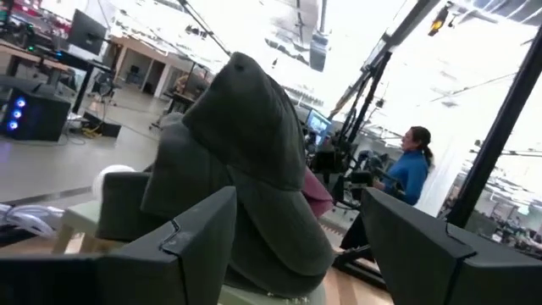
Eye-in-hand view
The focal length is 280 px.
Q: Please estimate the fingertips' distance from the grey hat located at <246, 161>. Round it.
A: It's 11 centimeters.
